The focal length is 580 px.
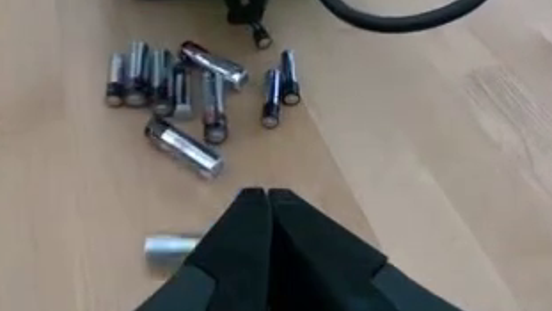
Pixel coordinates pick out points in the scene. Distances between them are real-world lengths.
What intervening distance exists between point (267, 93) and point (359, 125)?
5.7 centimetres

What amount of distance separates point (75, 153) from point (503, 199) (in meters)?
0.229

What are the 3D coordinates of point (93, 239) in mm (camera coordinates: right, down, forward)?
(-89, 40, 275)

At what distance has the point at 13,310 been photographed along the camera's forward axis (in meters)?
0.248

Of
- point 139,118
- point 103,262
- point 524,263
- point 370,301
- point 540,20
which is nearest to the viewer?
point 370,301

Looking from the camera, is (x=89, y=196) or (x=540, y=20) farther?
(x=540, y=20)

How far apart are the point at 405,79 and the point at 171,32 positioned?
0.160 meters

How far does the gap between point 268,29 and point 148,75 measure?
9.7 centimetres

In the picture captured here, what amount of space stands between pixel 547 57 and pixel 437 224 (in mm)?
174

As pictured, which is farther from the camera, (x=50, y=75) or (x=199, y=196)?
(x=50, y=75)

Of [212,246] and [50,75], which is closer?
[212,246]

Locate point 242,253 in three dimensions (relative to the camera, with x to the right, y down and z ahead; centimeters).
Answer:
(-0.5, 1.3, 7.7)

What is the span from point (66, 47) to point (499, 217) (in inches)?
11.07

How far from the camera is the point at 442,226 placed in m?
0.299

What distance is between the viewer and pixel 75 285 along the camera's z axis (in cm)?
25.8

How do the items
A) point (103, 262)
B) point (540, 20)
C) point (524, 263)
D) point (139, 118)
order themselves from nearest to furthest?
point (103, 262) → point (524, 263) → point (139, 118) → point (540, 20)

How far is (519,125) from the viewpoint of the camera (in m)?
0.352

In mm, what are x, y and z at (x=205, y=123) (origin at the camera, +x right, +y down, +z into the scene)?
(-41, -18, 326)

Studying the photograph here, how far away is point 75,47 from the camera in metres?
0.372

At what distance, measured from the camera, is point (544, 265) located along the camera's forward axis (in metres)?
0.288

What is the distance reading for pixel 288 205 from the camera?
98 mm

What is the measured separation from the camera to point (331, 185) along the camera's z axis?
31.0 centimetres

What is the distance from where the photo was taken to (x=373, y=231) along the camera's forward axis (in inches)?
11.52
